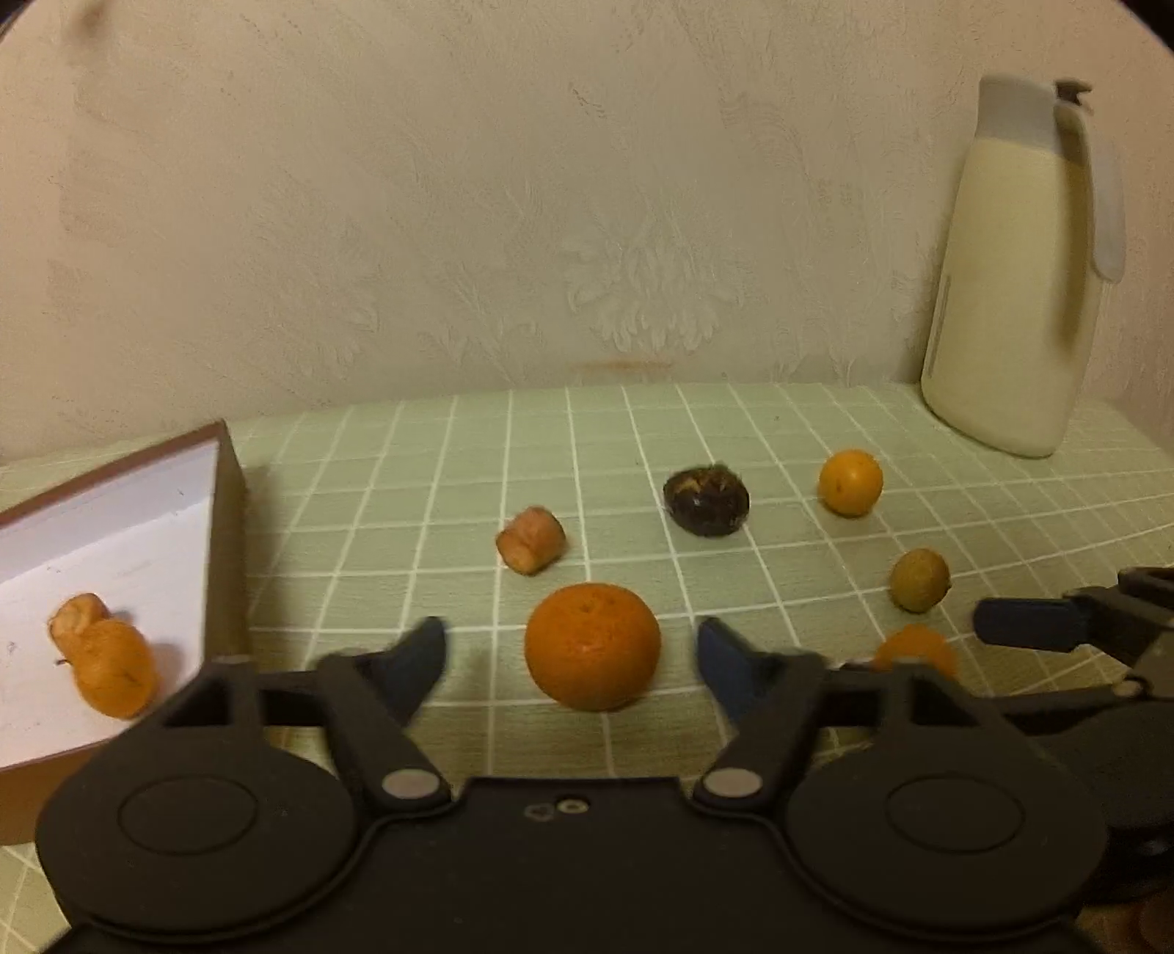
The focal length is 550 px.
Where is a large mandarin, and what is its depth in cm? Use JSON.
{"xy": [593, 654], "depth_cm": 15.7}
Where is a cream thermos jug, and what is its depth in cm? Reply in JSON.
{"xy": [1020, 263], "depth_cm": 23.7}
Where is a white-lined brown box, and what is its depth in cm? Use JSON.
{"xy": [110, 558], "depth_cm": 23.3}
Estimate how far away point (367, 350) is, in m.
0.375
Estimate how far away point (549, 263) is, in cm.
35.1
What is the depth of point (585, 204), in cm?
33.0
